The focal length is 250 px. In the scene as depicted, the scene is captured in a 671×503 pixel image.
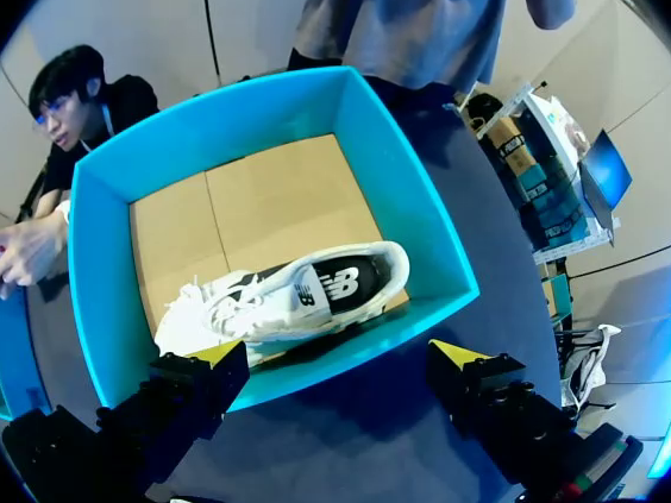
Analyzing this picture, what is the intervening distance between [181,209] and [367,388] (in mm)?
357

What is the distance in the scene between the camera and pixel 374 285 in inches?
11.11

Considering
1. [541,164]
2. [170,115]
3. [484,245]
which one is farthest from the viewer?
[541,164]

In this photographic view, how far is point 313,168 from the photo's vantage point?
0.356 meters

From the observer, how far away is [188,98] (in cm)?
110.1

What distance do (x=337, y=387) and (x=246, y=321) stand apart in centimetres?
16.1

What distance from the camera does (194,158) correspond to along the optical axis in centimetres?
29.1

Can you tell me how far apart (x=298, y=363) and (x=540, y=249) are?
4.586 ft

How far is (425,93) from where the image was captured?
415mm

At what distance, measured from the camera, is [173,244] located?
29.5 cm

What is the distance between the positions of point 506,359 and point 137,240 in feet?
1.368

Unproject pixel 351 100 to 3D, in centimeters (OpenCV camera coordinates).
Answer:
(2.0, -19.5, 28.1)

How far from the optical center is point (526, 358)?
345 mm

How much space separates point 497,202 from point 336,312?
39.0cm

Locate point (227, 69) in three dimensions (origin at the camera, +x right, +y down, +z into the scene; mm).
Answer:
(-630, -1062, 1076)

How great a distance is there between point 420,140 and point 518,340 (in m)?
0.417

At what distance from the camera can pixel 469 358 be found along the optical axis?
0.270 ft

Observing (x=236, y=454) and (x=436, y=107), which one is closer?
(x=236, y=454)

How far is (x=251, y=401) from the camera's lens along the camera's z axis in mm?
153

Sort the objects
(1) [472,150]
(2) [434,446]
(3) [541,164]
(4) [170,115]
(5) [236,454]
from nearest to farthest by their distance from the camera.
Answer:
(4) [170,115] → (5) [236,454] → (2) [434,446] → (1) [472,150] → (3) [541,164]

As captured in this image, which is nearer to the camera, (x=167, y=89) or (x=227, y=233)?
(x=227, y=233)

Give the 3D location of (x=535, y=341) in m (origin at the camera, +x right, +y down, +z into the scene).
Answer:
(0.401, 0.181, 0.358)

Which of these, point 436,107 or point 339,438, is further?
point 436,107
